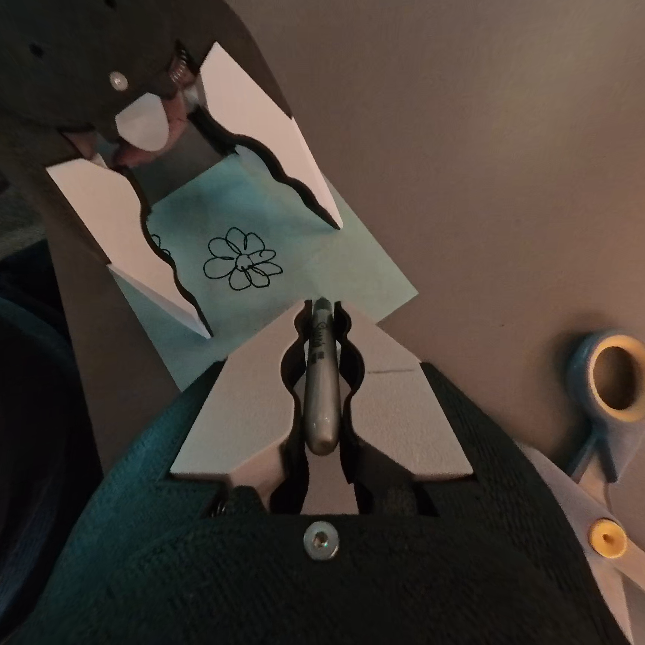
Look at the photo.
Checking: how far is the spot at pixel [529, 11] from my camera right now? Answer: ~8.7 inches
Need depth of the spot at pixel [568, 326] from the camera. Answer: ~7.0 inches
Straight-line distance, the spot at pixel [172, 286] to the spot at pixel [236, 334]? Answer: ~1.9 inches
What's the distance to the spot at pixel [57, 6] from the camera position? Answer: ~4.2 inches
which one is more distant the spot at pixel [197, 592] or the spot at pixel [236, 334] Answer: the spot at pixel [236, 334]
